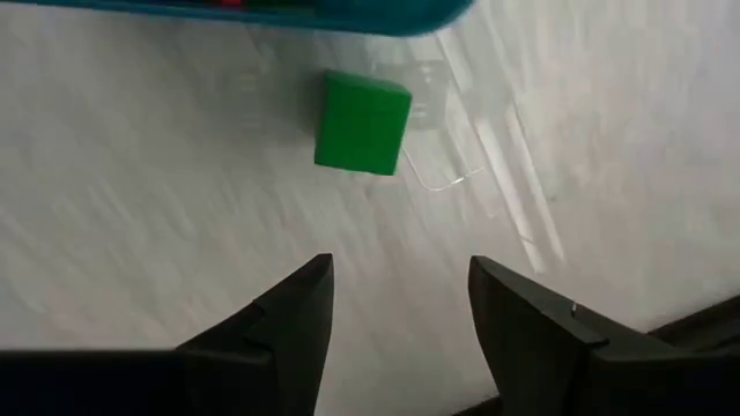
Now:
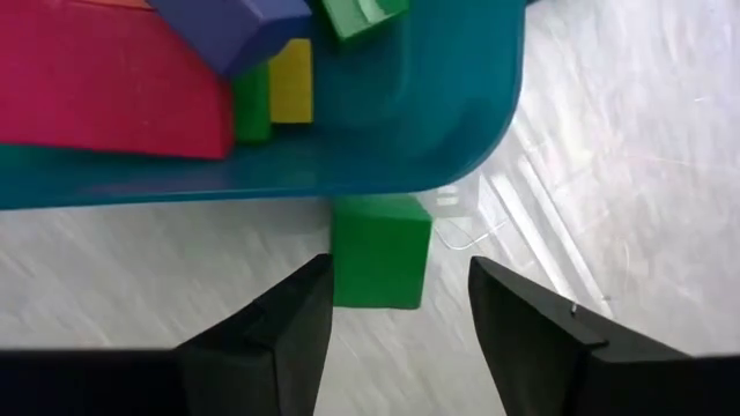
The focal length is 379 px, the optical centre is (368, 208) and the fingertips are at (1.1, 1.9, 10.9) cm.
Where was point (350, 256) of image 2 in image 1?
[335, 120]
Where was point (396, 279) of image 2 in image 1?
[375, 148]
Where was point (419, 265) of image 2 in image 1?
[397, 138]
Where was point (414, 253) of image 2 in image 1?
[393, 127]
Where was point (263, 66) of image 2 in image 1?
out of view
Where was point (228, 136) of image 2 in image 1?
out of view
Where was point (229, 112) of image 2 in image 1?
out of view
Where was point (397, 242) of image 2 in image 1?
[380, 111]
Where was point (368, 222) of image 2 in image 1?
[357, 91]
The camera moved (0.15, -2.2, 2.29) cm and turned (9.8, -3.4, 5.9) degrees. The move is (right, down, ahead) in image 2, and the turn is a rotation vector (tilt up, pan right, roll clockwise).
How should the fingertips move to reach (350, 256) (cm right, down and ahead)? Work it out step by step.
In image 1: (335, 120)
Lens distortion: small
Without the rotation = (335, 120) rotated by (-9.8, 3.4, -5.9) degrees = (353, 189)
Shift in y = 189 − 256 = -67 px
Pixels from centre = 189 − 208 = -19 px
Depth = (focal length × move down − pixels from centre × move ahead) ÷ shift = (379 × (-2.2) − (-19) × 2.29) ÷ (-67) = (-833.8 − (-43.51)) ÷ (-67) = -790.29 ÷ (-67) = 11.8 cm
Right of the camera = (x − centre x) × depth ÷ focal length = (350 − 368) × 11.8 ÷ 379 = -0.6 cm
Down from the camera = (y − centre y) × depth ÷ focal length = (256 − 208) × 11.8 ÷ 379 = 1.5 cm
Offset = (right, down, depth) − fingertips = (-0.6, 1.5, 11.8) − (1.1, 1.9, 10.9) = (-1.7, -0.4, 0.9) cm
Between the fingers? maybe
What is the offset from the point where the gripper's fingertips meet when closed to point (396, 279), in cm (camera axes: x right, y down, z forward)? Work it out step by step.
In image 1: (375, 148)
Lens distortion: small
Without the rotation = (375, 148) rotated by (-9.8, 3.4, -5.9) degrees = (395, 212)
Shift in y = 212 − 279 = -67 px
Pixels from centre = 212 − 208 = 4 px
Depth = (focal length × move down − pixels from centre × move ahead) ÷ shift = (379 × (-2.2) − 4 × 2.29) ÷ (-67) = (-833.8 − 9.16) ÷ (-67) = -842.96 ÷ (-67) = 12.6 cm
Right of the camera = (x − centre x) × depth ÷ focal length = (396 − 368) × 12.6 ÷ 379 = 0.9 cm
Down from the camera = (y − centre y) × depth ÷ focal length = (279 − 208) × 12.6 ÷ 379 = 2.4 cm
Offset = (right, down, depth) − fingertips = (0.9, 2.4, 12.6) − (1.1, 1.9, 10.9) = (-0.2, 0.5, 1.7) cm
Between the fingers? maybe
